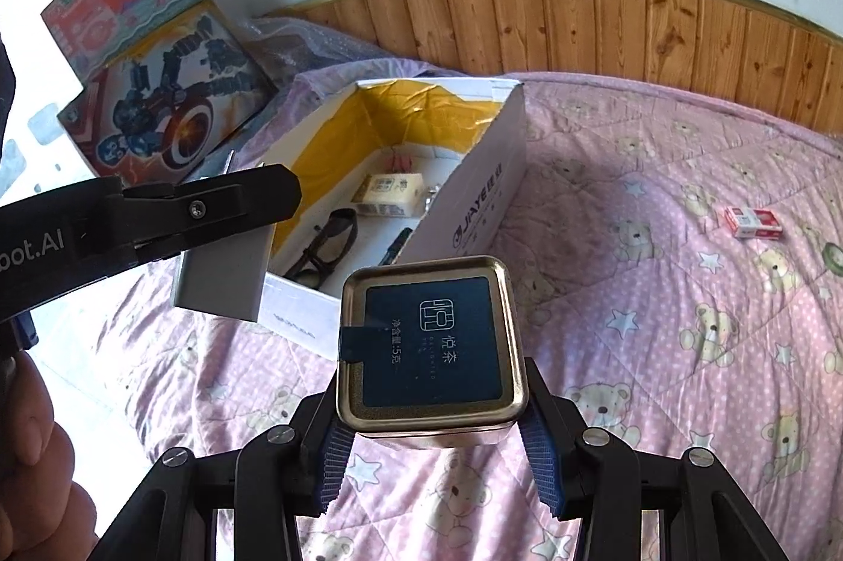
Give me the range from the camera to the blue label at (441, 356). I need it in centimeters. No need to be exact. Maybe 9 cm.
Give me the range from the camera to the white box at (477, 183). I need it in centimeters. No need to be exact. Maybe 29 cm.
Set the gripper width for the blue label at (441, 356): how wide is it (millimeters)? I'd say 28 mm.
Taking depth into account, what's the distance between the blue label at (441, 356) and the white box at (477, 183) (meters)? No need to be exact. Roughly 0.22 m in a straight line.
